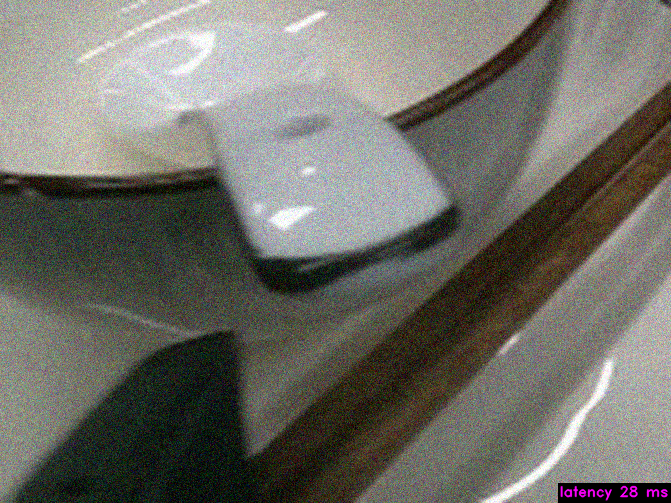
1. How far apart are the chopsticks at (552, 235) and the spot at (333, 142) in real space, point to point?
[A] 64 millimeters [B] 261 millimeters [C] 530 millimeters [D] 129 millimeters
A
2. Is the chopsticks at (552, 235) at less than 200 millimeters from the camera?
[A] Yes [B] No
A
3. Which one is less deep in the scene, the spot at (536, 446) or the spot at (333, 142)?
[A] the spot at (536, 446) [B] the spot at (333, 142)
B
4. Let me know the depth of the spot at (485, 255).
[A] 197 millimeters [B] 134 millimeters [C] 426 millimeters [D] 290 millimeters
B
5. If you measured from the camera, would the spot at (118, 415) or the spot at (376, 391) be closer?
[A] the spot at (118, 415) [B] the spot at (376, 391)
A
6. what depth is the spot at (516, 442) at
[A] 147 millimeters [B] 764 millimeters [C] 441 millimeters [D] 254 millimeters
A
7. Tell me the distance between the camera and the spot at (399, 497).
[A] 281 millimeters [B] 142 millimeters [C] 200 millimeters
B
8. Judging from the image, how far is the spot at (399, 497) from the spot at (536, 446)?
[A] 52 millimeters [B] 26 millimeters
B
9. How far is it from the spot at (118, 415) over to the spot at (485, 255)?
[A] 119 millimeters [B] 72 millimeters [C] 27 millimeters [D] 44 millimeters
B
